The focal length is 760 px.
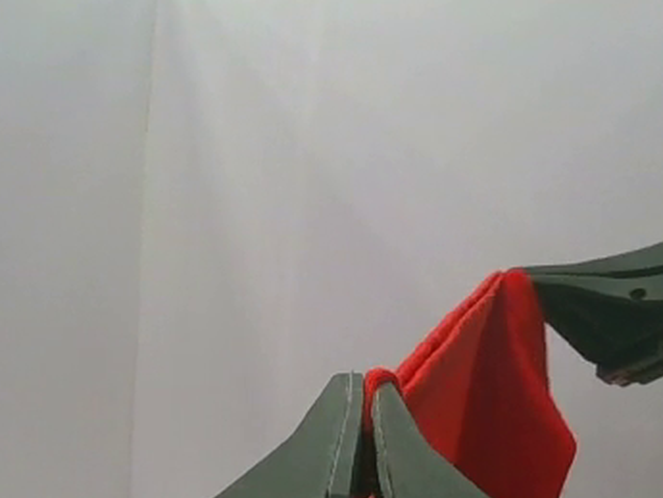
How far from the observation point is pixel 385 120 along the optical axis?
89.3 cm

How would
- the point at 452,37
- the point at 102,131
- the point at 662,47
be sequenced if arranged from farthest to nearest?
1. the point at 102,131
2. the point at 452,37
3. the point at 662,47

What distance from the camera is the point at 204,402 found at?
1.057m

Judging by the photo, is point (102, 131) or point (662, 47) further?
point (102, 131)

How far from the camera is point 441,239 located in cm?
87.2

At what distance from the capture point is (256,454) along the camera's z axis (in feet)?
3.357

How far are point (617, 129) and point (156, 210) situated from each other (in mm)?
615

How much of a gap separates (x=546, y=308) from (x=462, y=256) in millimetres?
410

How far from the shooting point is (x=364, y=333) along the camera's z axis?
0.929 meters

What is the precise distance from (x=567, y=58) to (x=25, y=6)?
60.7 cm

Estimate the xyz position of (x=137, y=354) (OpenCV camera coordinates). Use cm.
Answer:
(-28.1, 15.5, 110.5)

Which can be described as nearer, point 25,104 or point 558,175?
point 558,175

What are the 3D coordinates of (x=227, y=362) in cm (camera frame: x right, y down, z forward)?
(-14.1, 15.6, 103.3)

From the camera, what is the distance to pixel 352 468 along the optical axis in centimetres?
9.7

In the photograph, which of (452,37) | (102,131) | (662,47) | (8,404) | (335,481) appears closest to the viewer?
(335,481)

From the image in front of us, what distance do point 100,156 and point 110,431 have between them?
389mm

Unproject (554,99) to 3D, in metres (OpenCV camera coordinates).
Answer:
(0.240, -0.160, 0.808)

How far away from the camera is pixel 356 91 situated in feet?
2.982

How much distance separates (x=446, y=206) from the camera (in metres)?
0.867

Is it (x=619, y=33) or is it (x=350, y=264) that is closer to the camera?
(x=619, y=33)

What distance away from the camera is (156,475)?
1.107 meters

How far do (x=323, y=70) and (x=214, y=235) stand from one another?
0.869 ft

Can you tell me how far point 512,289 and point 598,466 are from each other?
48.0 centimetres
